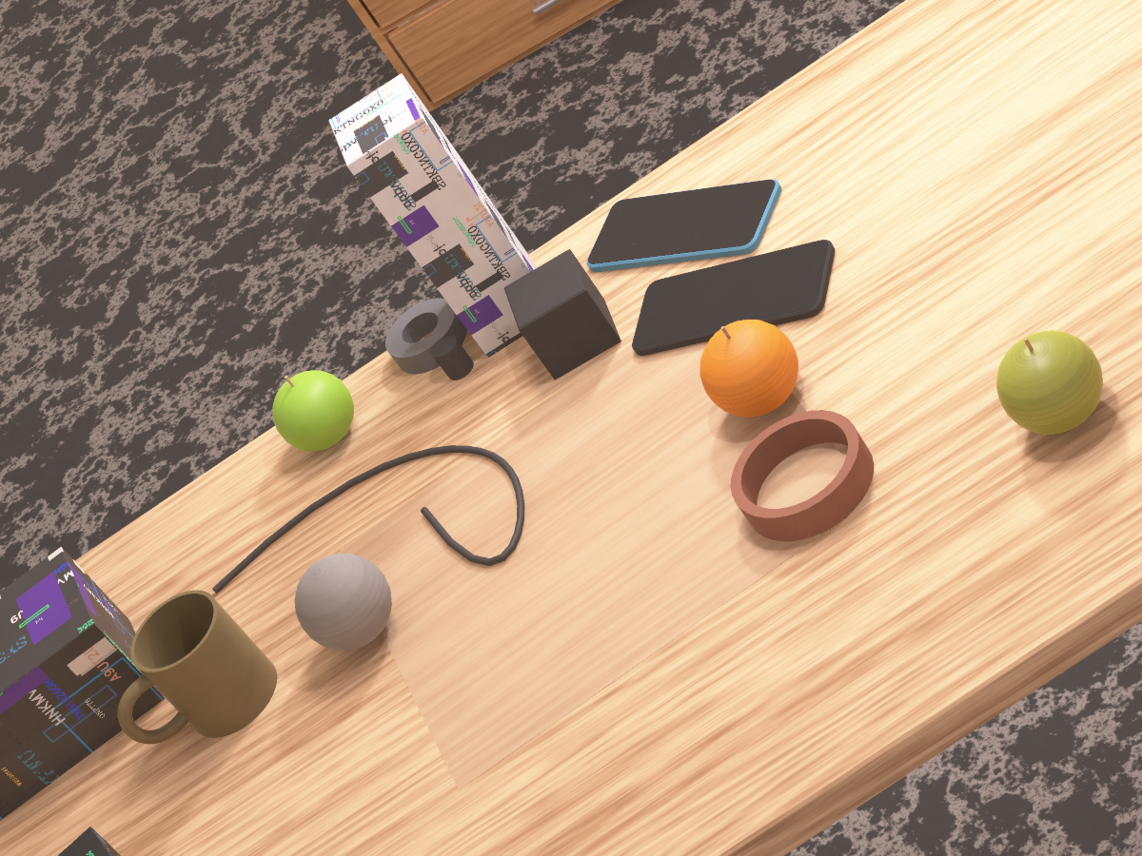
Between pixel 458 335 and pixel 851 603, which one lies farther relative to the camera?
pixel 458 335

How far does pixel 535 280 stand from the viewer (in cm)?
199.3

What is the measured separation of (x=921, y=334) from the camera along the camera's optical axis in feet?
6.010

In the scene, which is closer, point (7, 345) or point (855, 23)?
point (855, 23)

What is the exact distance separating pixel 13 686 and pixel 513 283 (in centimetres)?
45.8

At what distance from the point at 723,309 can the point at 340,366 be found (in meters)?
1.774

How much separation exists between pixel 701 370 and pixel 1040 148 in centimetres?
29.1

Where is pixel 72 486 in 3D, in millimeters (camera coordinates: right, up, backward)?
(-689, -81, -3789)

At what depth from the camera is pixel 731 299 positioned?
1945 mm

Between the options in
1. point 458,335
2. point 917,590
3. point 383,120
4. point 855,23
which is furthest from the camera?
point 855,23

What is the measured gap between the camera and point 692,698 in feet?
5.593

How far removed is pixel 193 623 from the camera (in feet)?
6.319

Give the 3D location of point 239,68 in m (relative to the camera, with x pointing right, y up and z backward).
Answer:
(-0.531, 0.576, -4.384)

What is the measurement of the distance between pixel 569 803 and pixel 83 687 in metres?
0.423

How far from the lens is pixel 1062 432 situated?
1691mm

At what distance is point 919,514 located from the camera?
1717 mm

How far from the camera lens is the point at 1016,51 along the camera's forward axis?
199.2 centimetres
